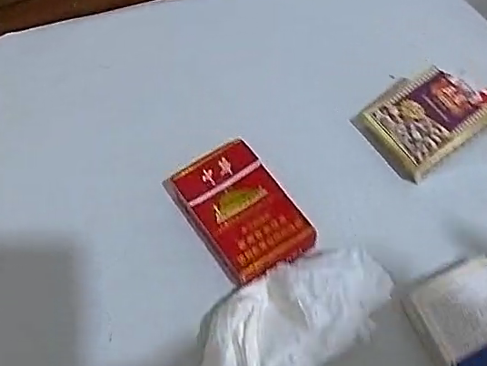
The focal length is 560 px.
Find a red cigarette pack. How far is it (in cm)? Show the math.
Position in the image: (239, 209)
Endpoints: (202, 240), (280, 184)
Size in pixels = sqrt((280 - 202)**2 + (240 - 184)**2) = 96 px
Physical size ~ 5.9 cm
Depth = focal length * physical size / size in pixels = 560 * 5.9 / 96 = 34.4 cm
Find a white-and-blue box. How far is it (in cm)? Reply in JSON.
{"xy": [478, 332], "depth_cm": 31.4}
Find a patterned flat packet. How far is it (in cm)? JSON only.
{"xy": [432, 120], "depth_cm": 36.1}
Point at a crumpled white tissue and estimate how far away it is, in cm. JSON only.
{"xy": [287, 332], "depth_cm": 30.1}
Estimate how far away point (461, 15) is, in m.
0.44
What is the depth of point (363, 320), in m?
0.30
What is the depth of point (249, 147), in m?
0.35
